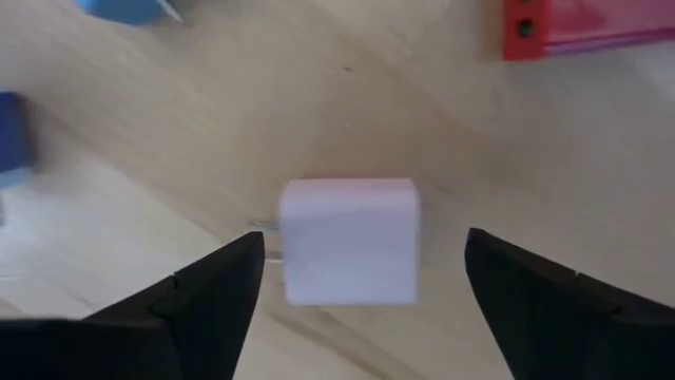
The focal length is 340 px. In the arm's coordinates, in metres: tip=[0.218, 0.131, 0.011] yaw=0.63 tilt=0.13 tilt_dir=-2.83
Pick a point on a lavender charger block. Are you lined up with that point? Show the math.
Lavender charger block: at (348, 242)
Going straight down, the gripper lands at: (369, 246)
Error right in the picture ≈ -0.006 m
Error up in the picture ≈ 0.003 m
Picture right, in the arm's axes = (cos(yaw), sin(yaw)) = (cos(0.63), sin(0.63)) = (0.808, 0.589)
Picture up, in the arm's axes = (-sin(yaw), cos(yaw)) = (-0.589, 0.808)
Move = error right × picture right + error up × picture up = -0.006 × (0.808, 0.589) + 0.003 × (-0.589, 0.808) = (-0.007, -0.001) m
New position = tip + move = (0.218, 0.131) + (-0.007, -0.001) = (0.211, 0.130) m
Distance to move = √((-0.007)² + (-0.001)²) = 0.007 m
Lined up (within 0.02 m)? 0.007 < 0.02, so yes
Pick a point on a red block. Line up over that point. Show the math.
Red block: at (585, 26)
Going straight down, the gripper lands at: (369, 246)
Error right in the picture ≈ 0.054 m
Error up in the picture ≈ 0.064 m
Picture right, in the arm's axes = (cos(yaw), sin(yaw)) = (cos(0.63), sin(0.63)) = (0.808, 0.589)
Picture up, in the arm's axes = (-sin(yaw), cos(yaw)) = (-0.589, 0.808)
Move = error right × picture right + error up × picture up = 0.054 × (0.808, 0.589) + 0.064 × (-0.589, 0.808) = (0.006, 0.084) m
New position = tip + move = (0.218, 0.131) + (0.006, 0.084) = (0.224, 0.215) m
Distance to move = √(0.006² + 0.084²) = 0.084 m
Already lined up (within 0.02 m)? 0.084 ≥ 0.02, so no
